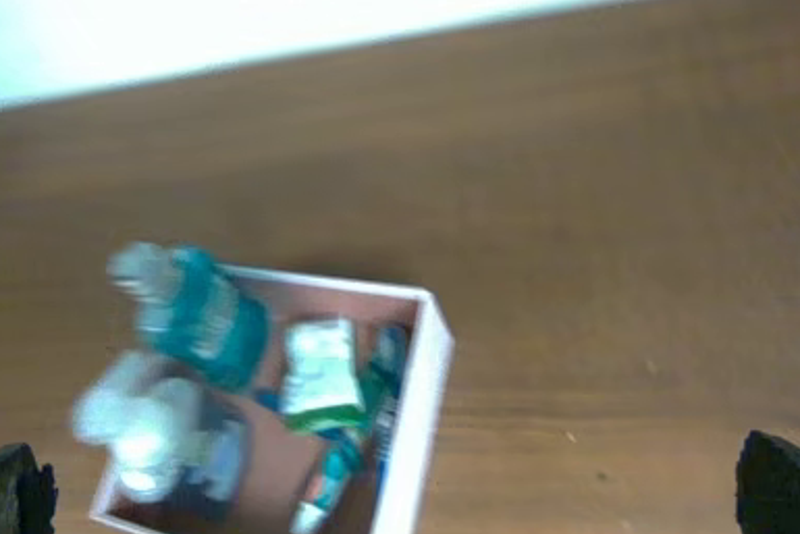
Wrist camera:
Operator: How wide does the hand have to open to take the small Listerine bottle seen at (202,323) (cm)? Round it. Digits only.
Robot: 7
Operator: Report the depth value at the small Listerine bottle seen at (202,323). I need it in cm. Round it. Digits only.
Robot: 48
